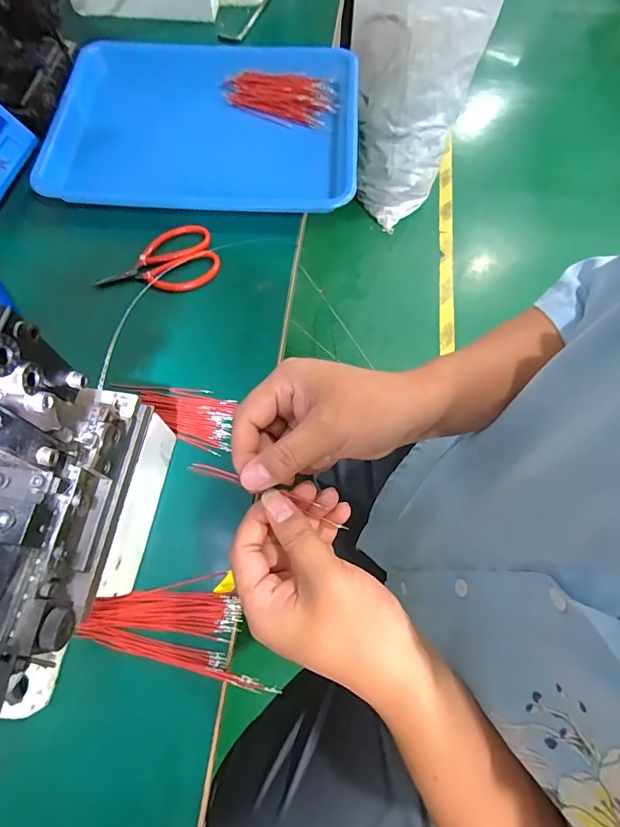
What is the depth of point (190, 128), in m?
0.474
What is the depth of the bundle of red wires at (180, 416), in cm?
37.7
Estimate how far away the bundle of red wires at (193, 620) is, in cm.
32.1
